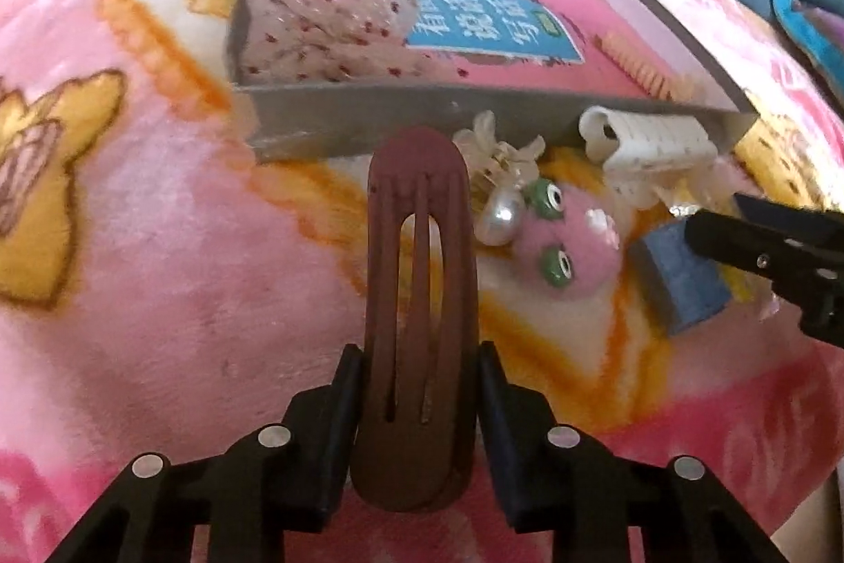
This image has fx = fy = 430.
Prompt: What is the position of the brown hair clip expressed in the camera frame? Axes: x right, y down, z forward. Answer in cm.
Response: (0.0, 4.7, 10.0)

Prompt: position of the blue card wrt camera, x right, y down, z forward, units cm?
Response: (3.5, -14.5, 23.6)

